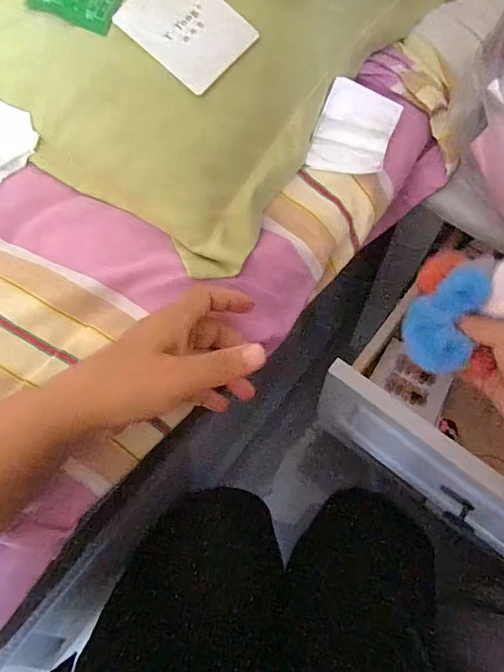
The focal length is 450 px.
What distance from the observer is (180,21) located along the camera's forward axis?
33.0 centimetres

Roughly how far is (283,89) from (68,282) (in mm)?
216

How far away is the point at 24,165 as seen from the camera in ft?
1.29

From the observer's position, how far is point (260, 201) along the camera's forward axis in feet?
1.17

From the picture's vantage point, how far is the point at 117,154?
1.128ft

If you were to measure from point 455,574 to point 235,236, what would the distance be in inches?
17.31

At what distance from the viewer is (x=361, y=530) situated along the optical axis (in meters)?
0.56

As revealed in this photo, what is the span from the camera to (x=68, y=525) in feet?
1.00

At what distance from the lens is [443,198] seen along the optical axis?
16.99 inches

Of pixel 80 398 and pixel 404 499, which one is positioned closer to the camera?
pixel 80 398

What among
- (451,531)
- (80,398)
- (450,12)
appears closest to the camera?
(80,398)

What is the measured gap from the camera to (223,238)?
34.8cm

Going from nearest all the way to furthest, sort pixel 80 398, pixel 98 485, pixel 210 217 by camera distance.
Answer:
pixel 80 398
pixel 98 485
pixel 210 217

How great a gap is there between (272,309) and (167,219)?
0.10 m

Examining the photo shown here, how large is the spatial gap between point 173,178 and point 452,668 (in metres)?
0.54

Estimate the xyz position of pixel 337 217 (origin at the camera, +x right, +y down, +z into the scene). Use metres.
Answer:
(0.073, -0.102, 0.386)

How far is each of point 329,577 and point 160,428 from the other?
1.130ft

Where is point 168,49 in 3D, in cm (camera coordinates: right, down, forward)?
(-6.0, -20.9, 32.9)

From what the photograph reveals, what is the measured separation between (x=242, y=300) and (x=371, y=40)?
282 mm

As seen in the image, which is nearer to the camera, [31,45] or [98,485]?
[98,485]

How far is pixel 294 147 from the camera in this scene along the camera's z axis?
364mm

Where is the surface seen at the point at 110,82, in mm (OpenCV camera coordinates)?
(-105, -189, 338)
